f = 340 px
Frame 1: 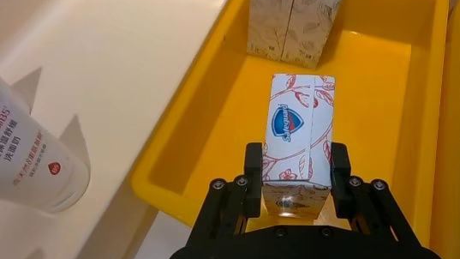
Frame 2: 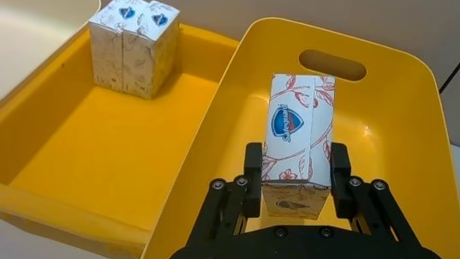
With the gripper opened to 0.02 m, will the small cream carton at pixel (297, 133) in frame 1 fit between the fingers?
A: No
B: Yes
A
